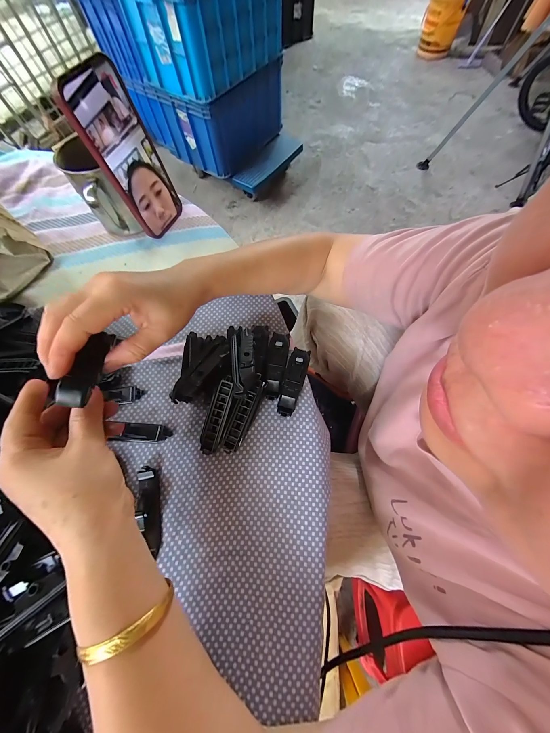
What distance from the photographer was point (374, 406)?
36.4 cm

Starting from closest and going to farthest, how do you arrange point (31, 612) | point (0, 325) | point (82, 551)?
point (82, 551), point (31, 612), point (0, 325)

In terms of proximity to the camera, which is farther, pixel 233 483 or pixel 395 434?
pixel 395 434

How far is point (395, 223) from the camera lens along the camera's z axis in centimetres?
152.1

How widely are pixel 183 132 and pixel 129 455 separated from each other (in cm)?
176.9

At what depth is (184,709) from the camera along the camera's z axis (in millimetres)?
147

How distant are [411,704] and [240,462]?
18.4 cm

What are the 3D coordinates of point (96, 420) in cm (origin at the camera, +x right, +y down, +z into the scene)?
(-13.4, 4.1, 18.7)

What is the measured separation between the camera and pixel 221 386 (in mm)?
242

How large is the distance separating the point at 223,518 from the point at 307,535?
0.080 metres

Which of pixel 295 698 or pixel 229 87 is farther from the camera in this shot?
pixel 229 87

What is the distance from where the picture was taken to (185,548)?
227 millimetres

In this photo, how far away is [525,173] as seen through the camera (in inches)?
57.29

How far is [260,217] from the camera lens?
1.530m

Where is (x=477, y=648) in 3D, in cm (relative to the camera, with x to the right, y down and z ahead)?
(11.5, 16.0, 14.1)

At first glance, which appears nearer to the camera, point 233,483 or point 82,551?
point 82,551

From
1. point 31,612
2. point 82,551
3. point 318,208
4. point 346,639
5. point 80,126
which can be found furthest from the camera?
point 318,208

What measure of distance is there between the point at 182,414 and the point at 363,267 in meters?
0.258

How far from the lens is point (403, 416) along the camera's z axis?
267 millimetres

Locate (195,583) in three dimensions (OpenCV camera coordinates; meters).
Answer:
(-0.070, 0.191, 0.218)

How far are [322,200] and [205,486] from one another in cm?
182.1

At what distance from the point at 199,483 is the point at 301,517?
0.103 metres

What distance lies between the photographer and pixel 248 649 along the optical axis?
20.2 centimetres
